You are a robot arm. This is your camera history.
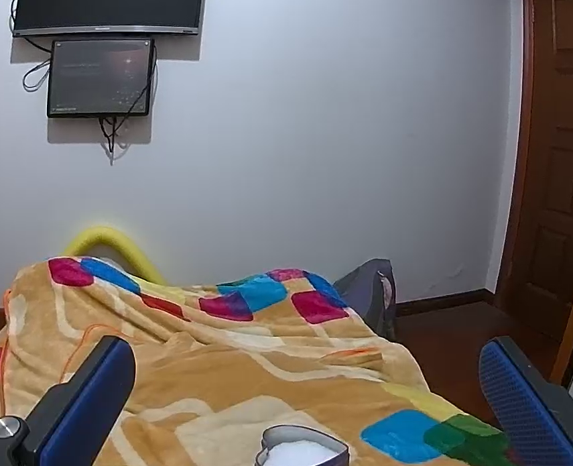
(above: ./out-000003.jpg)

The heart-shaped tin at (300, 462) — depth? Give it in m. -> 0.40
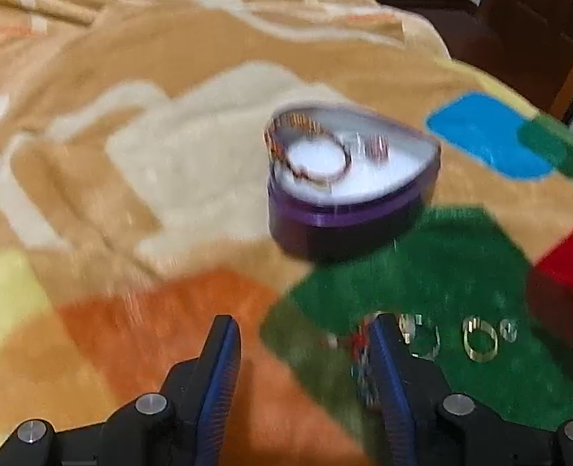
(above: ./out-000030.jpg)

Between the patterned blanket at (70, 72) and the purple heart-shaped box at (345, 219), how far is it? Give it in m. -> 0.25
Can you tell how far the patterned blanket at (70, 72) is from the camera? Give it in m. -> 0.28
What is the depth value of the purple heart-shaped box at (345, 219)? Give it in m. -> 0.19
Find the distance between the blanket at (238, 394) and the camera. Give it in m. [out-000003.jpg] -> 0.53
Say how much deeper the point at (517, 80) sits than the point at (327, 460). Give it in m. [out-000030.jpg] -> 1.39
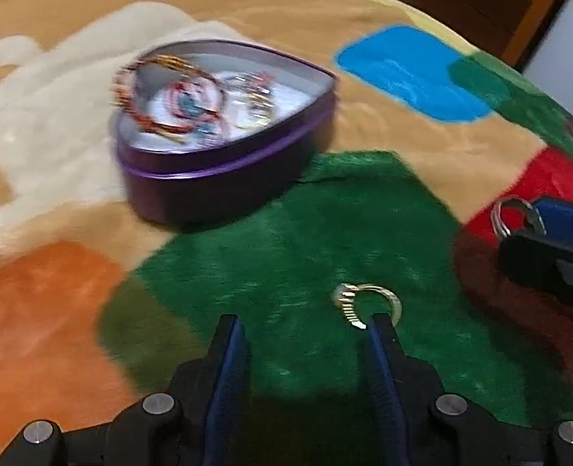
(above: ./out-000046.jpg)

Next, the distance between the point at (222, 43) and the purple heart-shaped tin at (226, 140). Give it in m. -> 0.09
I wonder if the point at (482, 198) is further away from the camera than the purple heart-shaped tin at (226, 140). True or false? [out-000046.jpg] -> true
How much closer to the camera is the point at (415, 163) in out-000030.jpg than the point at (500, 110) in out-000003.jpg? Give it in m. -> 1.82
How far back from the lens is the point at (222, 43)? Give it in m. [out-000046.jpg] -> 0.20
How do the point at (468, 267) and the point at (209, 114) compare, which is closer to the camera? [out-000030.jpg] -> point at (468, 267)
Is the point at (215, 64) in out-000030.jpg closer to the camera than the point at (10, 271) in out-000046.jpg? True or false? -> false
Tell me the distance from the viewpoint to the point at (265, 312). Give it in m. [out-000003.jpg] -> 0.96
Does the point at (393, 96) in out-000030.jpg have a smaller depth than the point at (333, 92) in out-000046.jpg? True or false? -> false
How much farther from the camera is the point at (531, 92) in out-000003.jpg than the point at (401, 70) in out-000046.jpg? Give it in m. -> 1.64
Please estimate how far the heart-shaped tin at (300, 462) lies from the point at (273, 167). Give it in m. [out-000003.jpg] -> 1.39
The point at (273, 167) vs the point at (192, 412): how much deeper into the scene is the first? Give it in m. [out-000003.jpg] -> 1.20
